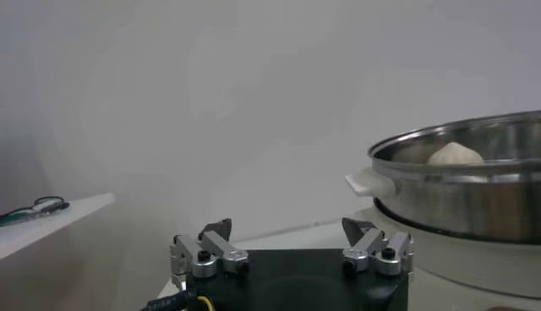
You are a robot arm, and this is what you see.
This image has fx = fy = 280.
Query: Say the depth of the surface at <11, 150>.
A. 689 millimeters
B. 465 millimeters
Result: A
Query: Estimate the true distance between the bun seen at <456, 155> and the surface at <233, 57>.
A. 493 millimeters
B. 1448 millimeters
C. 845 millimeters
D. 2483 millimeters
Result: A
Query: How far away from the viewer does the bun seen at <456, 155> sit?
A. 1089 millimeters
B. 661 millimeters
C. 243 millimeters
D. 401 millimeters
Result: D
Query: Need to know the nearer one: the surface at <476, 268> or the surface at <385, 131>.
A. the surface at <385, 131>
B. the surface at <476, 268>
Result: B
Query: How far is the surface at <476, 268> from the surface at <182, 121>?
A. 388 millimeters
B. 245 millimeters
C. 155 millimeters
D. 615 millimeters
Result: D
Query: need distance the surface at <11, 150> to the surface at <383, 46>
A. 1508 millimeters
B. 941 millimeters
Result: B
